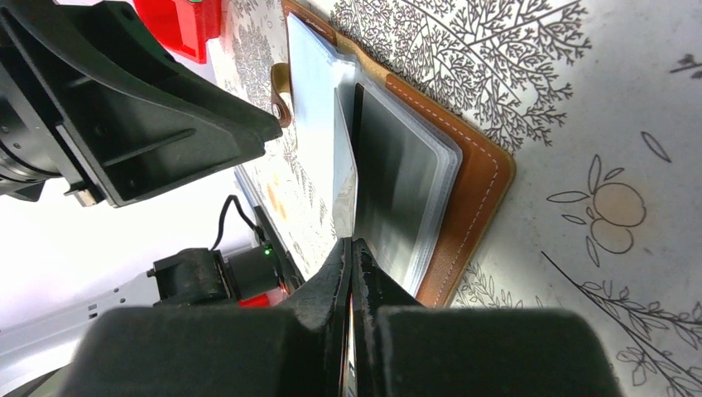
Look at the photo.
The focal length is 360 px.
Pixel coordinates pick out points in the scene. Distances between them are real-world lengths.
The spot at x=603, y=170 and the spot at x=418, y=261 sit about 0.07 m from each other.
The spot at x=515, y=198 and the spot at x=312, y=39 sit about 0.11 m from each other.
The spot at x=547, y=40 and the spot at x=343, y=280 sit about 0.07 m from each other.
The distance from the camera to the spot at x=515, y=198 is 0.10 m.
